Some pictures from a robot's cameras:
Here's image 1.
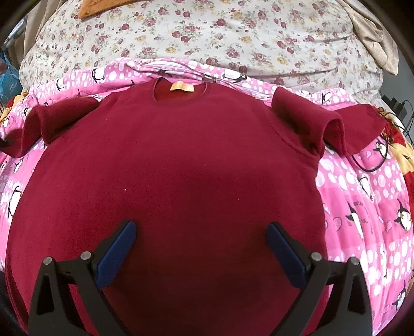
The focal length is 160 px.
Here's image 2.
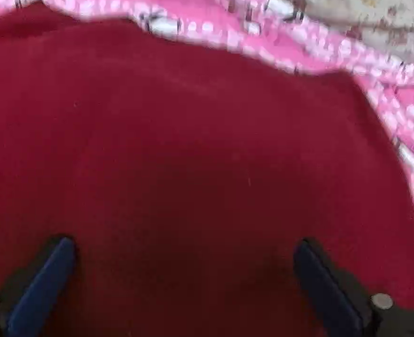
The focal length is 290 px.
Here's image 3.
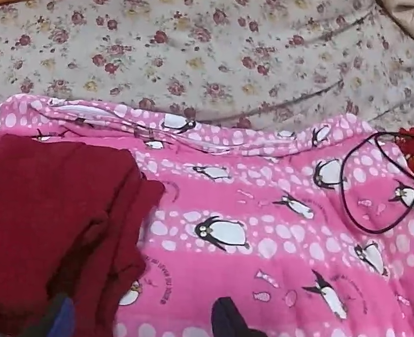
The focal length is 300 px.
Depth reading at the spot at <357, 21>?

513 millimetres.

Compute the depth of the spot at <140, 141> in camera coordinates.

436 millimetres.

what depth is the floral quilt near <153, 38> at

486 millimetres.

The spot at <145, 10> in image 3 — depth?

478 millimetres.

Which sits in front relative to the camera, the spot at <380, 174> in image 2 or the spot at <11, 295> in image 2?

The spot at <11, 295> in image 2.

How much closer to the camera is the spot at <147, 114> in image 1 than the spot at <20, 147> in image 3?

96 millimetres.

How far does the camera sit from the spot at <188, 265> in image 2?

119 millimetres.

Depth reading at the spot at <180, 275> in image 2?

116 millimetres.

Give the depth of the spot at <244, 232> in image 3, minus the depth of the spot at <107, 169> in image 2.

152 millimetres.

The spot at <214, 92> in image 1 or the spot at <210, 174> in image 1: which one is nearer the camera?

The spot at <210, 174> in image 1.

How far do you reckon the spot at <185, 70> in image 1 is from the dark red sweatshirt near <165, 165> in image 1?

239 millimetres.

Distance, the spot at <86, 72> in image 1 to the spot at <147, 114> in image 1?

286 millimetres.

